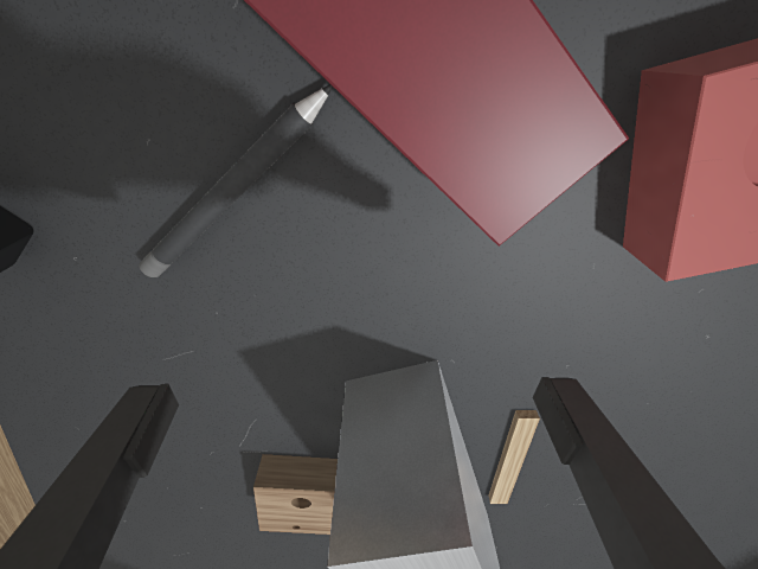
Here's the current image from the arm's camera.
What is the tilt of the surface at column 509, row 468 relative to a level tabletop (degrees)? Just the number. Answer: 1
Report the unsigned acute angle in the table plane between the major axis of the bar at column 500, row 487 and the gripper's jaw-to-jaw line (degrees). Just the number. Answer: 89
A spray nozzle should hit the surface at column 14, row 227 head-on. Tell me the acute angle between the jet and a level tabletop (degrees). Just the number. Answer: 0
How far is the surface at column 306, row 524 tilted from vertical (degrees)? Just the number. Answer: 90
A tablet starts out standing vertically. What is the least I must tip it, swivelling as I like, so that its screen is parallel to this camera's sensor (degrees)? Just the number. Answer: 57
